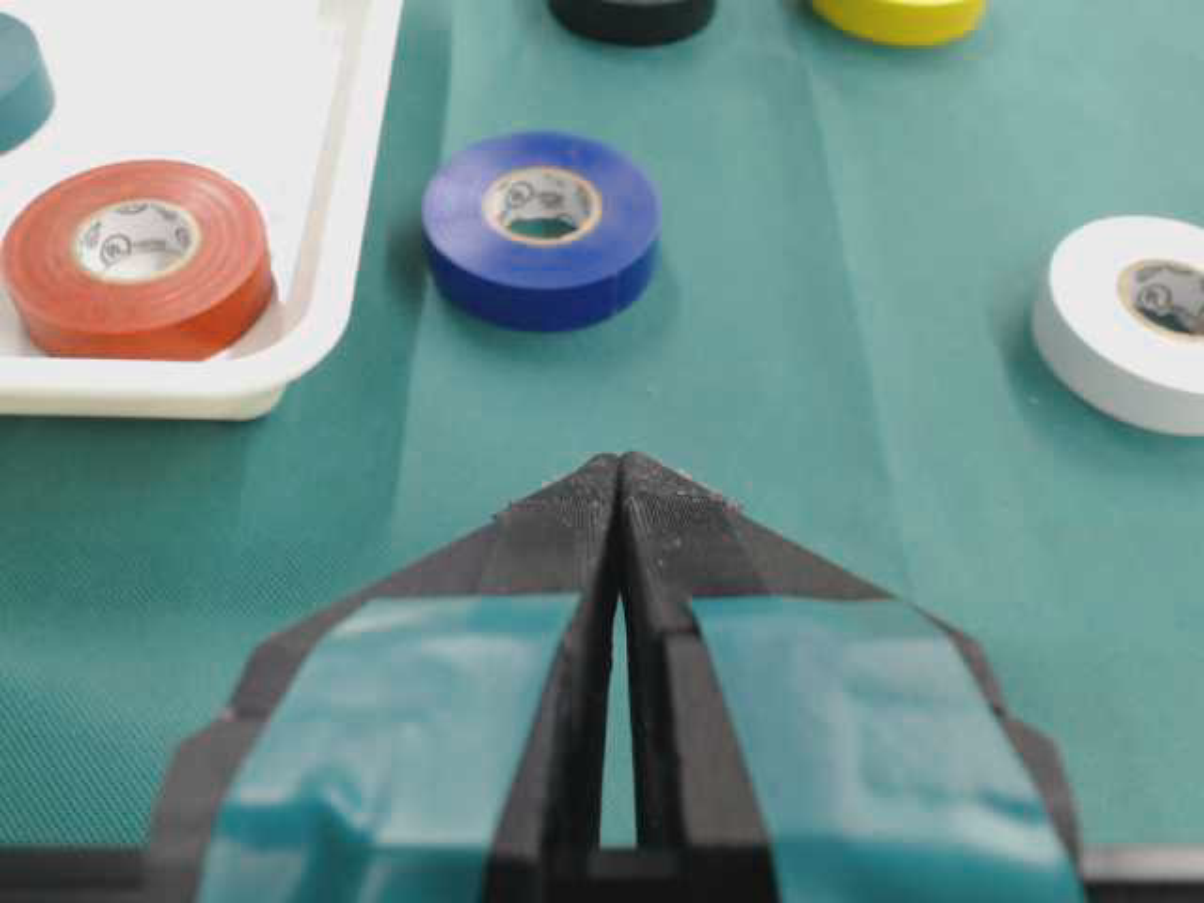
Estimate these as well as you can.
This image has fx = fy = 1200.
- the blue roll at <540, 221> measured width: 7 centimeters.
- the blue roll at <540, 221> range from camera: 40 centimeters.
